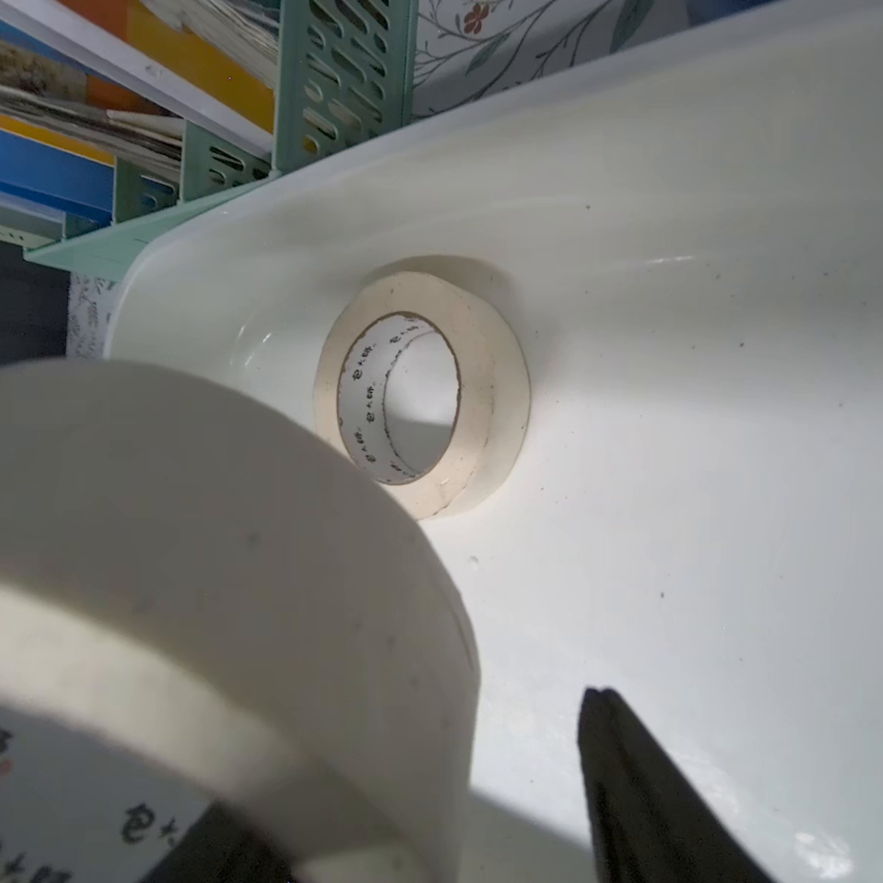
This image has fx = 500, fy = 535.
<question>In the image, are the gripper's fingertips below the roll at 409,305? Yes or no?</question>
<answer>yes</answer>
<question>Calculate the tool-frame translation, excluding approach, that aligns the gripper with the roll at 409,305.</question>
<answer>31 millimeters left, then 30 millimeters up</answer>
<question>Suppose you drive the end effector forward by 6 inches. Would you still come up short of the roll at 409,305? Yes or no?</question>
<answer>yes</answer>
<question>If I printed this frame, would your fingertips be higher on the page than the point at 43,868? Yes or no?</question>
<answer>yes</answer>
